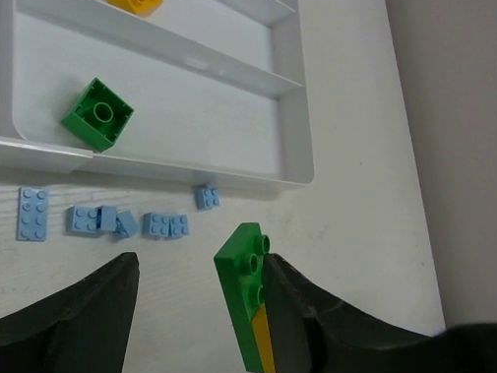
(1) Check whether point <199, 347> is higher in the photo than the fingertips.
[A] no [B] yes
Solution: A
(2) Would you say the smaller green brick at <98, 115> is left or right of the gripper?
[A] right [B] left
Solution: B
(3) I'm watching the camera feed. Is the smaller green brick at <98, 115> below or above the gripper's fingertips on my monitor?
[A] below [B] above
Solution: B
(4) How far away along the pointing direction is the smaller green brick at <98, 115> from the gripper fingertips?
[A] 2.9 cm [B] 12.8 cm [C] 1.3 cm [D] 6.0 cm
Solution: B
